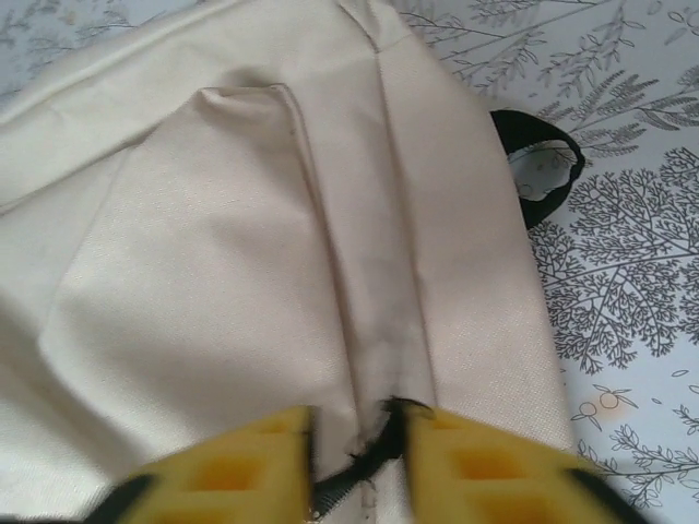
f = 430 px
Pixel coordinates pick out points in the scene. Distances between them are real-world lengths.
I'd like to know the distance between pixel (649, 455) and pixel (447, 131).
about 154 mm

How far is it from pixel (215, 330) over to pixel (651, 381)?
about 174 mm

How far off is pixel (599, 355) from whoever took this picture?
about 180 mm

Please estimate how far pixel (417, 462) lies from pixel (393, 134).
about 121 mm

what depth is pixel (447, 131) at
about 158 mm

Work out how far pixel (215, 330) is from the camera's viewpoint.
about 149 mm

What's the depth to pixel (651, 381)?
about 173 mm

